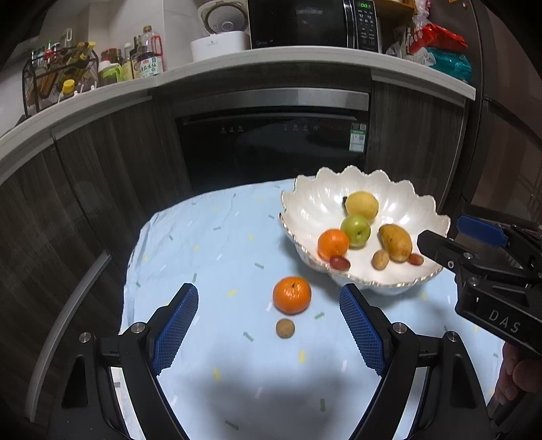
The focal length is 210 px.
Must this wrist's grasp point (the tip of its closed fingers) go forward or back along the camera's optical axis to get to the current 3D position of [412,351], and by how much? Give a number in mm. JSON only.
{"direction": "back", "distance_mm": 76}

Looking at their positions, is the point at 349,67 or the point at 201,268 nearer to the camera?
the point at 201,268

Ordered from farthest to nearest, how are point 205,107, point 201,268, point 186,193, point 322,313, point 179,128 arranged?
point 186,193, point 179,128, point 205,107, point 201,268, point 322,313

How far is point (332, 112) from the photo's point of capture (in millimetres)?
471

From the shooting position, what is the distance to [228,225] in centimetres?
37.8

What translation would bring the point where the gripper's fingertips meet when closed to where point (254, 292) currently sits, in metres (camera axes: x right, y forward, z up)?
(-0.019, 0.139, -0.048)

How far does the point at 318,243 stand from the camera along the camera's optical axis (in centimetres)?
28.4

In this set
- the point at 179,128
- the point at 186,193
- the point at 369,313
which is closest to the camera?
the point at 369,313

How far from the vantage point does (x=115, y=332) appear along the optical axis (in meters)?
0.43

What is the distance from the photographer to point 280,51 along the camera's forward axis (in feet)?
1.19

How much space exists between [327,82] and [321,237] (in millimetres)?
416

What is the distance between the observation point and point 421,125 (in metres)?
0.41

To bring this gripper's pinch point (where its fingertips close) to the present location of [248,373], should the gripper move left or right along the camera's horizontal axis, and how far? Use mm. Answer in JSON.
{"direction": "left", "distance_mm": 22}

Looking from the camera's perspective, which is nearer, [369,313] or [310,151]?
[369,313]

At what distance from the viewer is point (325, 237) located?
0.908 ft

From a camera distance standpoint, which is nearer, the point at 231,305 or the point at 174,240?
the point at 231,305

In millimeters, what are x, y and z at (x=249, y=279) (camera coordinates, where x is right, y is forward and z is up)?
(-27, 287, -69)

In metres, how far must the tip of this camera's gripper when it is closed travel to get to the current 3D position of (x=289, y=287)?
0.11

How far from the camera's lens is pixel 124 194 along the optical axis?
1.543 ft

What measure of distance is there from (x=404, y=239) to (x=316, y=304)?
0.16 meters

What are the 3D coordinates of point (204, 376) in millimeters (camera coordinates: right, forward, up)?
(-71, 179, -161)

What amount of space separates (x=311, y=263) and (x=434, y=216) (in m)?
0.24

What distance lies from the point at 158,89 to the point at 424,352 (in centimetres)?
77.7

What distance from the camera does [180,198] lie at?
73.7 cm

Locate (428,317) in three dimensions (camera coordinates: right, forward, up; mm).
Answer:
(214, 201, -118)

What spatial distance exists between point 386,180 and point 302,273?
0.852ft

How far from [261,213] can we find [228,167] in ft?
1.07
